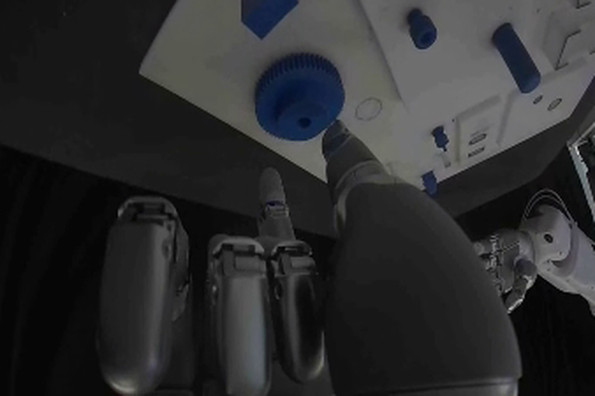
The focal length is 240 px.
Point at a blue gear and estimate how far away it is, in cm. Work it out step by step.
Position in the image: (298, 95)
Edge pixels: (300, 55), (300, 139)
Span in the image = 139 − 55 = 84 px
True span ≈ 4.9 cm
Distance = focal length × true span / span in the image = 240 × 4.9 / 84 = 14.0 cm
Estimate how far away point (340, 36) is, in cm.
12.4
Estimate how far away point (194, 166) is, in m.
0.200
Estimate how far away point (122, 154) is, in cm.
15.6
